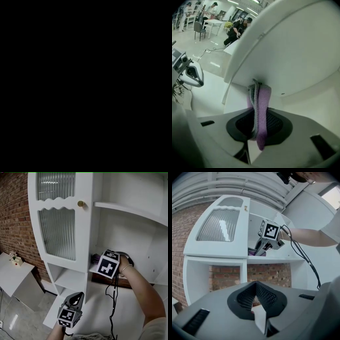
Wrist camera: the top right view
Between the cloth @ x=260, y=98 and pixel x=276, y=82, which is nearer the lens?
The cloth @ x=260, y=98
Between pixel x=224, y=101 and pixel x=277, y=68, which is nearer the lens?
Pixel x=277, y=68
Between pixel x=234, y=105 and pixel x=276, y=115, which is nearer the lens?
Pixel x=276, y=115
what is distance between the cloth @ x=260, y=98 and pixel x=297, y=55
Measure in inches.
4.1in
